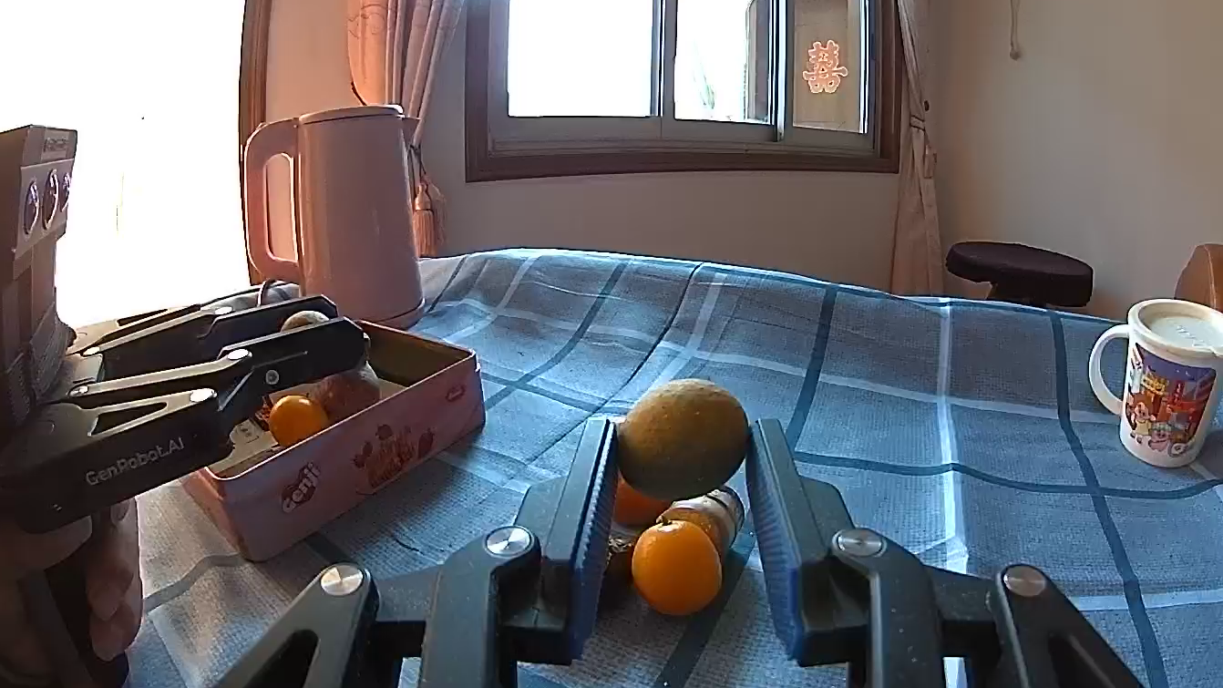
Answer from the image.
Prompt: If the gripper were lined up over the greenish-yellow round fruit located at 683,441 but meant to reach the pink kettle, which way should it shift in the image, left or right?
A: right
B: left
Response: B

Prompt: In a depth map where nearer surfaces are rendered brighter, which of the small orange located at 673,564 or the greenish-yellow round fruit located at 683,441 would appear brighter?
A: the greenish-yellow round fruit
B: the small orange
Response: A

Prompt: Under the rule 'ignore the pink kettle unless it is the farther of it and the greenish-yellow round fruit located at 683,441 from the lens', is the pink kettle ignored?
A: yes
B: no
Response: B

Prompt: Which has fewer pixel columns between it and the image's right edge: the greenish-yellow round fruit located at 683,441 or the pink kettle?
A: the greenish-yellow round fruit
B: the pink kettle
Response: A

Prompt: A robot must accept the correct claim about distance to the camera. Which does it accept: the pink kettle is nearer or the small orange located at 673,564 is nearer?
A: the pink kettle is nearer
B: the small orange is nearer
Response: B

